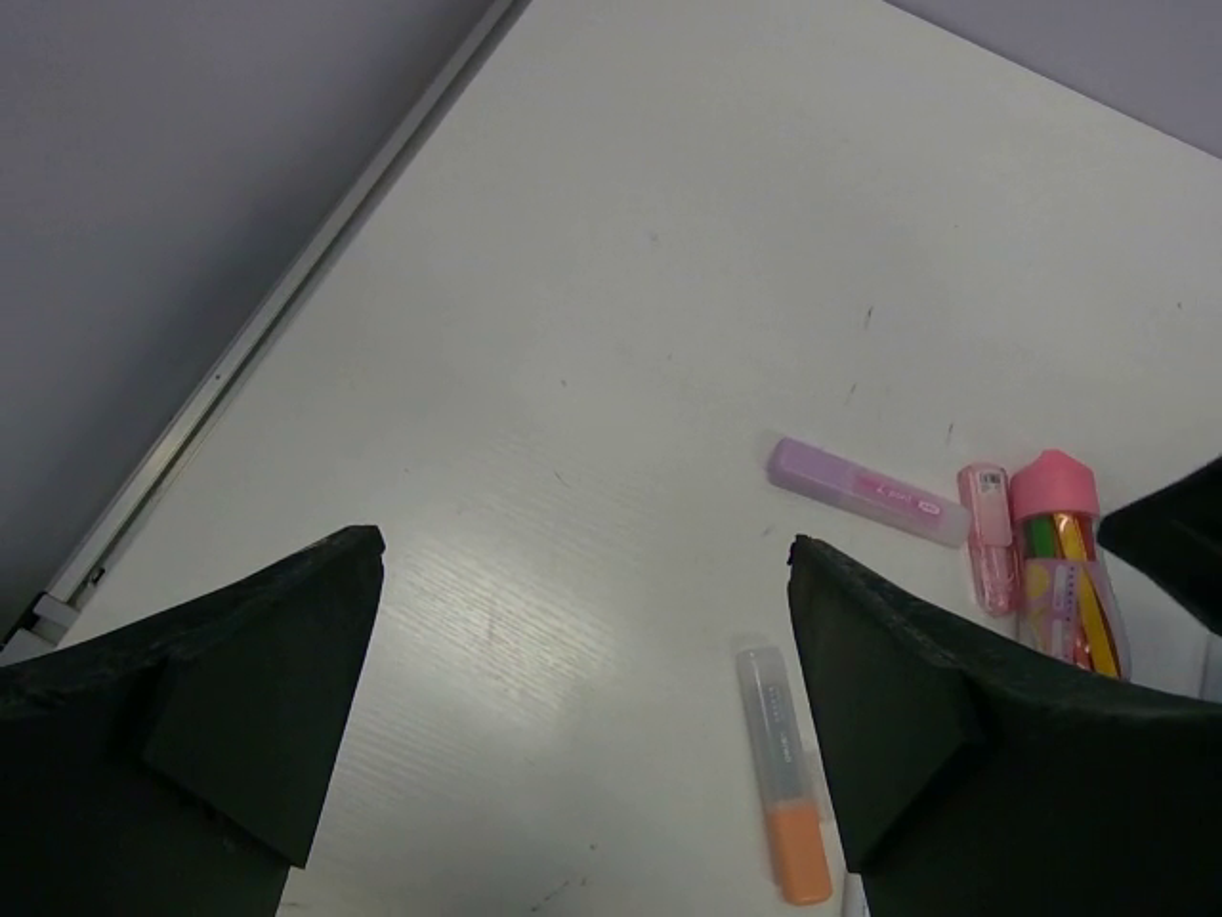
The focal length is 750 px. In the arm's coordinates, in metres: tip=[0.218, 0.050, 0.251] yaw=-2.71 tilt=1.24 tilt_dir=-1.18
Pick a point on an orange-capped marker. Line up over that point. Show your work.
Orange-capped marker: pixel (795, 839)
Where the gripper would land: (532, 664)
Offset right in the image ≈ 0.126 m
Offset up in the image ≈ -0.079 m
Image right, in the arm's axes = (cos(yaw), sin(yaw)) = (cos(-2.71), sin(-2.71)) = (-0.908, -0.418)
Image up, in the arm's axes = (-sin(yaw), cos(yaw)) = (0.418, -0.908)
Move = offset right × image right + offset up × image up = 0.126 × (-0.908, -0.418) + (-0.079) × (0.418, -0.908) = (-0.147, 0.019) m
Goal = tip + move = (0.218, 0.050) + (-0.147, 0.019) = (0.071, 0.069) m
Distance to move = √((-0.147)² + 0.019²) = 0.148 m
Lined up before moving (within 0.02 m)? 0.148 ≥ 0.02, so no
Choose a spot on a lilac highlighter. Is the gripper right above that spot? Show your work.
Lilac highlighter: pixel (804, 469)
Where the gripper would land: (532, 664)
Offset right in the image ≈ 0.142 m
Offset up in the image ≈ 0.105 m
Image right, in the arm's axes = (cos(yaw), sin(yaw)) = (cos(-2.71), sin(-2.71)) = (-0.908, -0.418)
Image up, in the arm's axes = (-sin(yaw), cos(yaw)) = (0.418, -0.908)
Move = offset right × image right + offset up × image up = 0.142 × (-0.908, -0.418) + 0.105 × (0.418, -0.908) = (-0.085, -0.155) m
Goal = tip + move = (0.218, 0.050) + (-0.085, -0.155) = (0.133, -0.105) m
Distance to move = √((-0.085)² + (-0.155)²) = 0.177 m
Lined up (within 0.02 m)? 0.177 ≥ 0.02, so no
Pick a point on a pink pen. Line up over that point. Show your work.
Pink pen: pixel (982, 482)
Where the gripper would land: (532, 664)
Offset right in the image ≈ 0.249 m
Offset up in the image ≈ 0.105 m
Image right, in the arm's axes = (cos(yaw), sin(yaw)) = (cos(-2.71), sin(-2.71)) = (-0.908, -0.418)
Image up, in the arm's axes = (-sin(yaw), cos(yaw)) = (0.418, -0.908)
Move = offset right × image right + offset up × image up = 0.249 × (-0.908, -0.418) + 0.105 × (0.418, -0.908) = (-0.182, -0.199) m
Goal = tip + move = (0.218, 0.050) + (-0.182, -0.199) = (0.036, -0.149) m
Distance to move = √((-0.182)² + (-0.199)²) = 0.270 m
Lined up before moving (within 0.02 m)? 0.270 ≥ 0.02, so no
